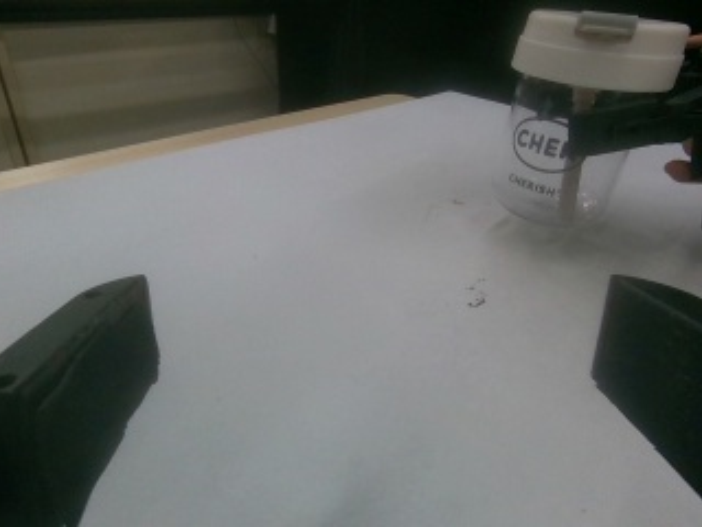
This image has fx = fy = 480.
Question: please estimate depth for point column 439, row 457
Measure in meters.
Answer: 0.177 m.

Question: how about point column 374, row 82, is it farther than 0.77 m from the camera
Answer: Yes.

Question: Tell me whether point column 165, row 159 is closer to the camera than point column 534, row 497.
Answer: No.

